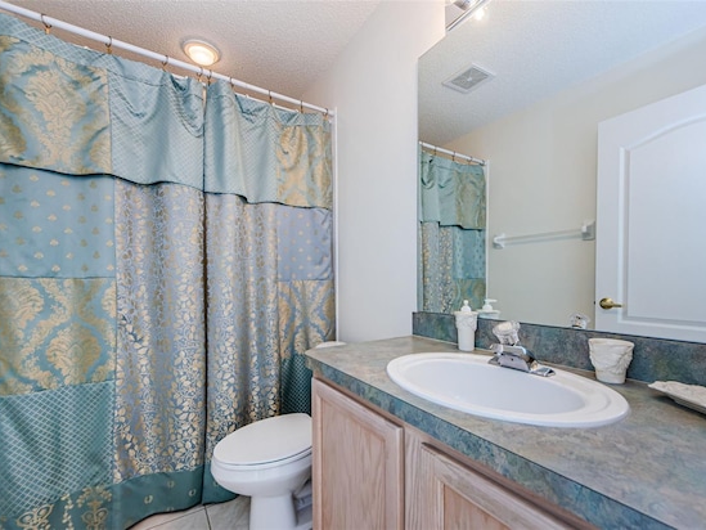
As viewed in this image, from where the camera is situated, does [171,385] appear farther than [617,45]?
Yes

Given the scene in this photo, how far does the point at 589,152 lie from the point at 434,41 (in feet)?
2.54

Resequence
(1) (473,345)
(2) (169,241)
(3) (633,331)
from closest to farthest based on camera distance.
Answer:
(3) (633,331), (1) (473,345), (2) (169,241)

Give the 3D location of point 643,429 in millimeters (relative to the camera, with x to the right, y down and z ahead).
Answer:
(466, 264, 504)

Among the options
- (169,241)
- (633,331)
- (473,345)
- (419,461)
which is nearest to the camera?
(419,461)

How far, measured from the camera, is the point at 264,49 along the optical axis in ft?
5.69

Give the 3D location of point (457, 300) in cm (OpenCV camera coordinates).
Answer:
(39, 14, 118)

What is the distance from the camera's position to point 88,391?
122 centimetres

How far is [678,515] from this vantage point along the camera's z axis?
12.6 inches

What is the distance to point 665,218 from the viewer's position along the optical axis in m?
0.71

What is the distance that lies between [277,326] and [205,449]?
0.65 m

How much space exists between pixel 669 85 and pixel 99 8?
220 cm

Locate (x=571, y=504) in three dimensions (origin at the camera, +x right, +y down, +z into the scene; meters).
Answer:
(0.26, 0.29, 0.38)

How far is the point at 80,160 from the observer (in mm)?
1231

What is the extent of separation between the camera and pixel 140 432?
1.34 m

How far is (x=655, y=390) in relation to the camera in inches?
25.4

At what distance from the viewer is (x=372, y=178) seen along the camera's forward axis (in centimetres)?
158

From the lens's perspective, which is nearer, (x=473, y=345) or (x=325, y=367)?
(x=325, y=367)

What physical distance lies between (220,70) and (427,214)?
1633 millimetres

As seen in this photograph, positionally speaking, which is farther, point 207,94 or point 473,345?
point 207,94

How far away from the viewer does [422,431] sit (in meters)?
0.61

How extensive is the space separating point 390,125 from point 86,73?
50.7 inches

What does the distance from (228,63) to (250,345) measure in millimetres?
1656
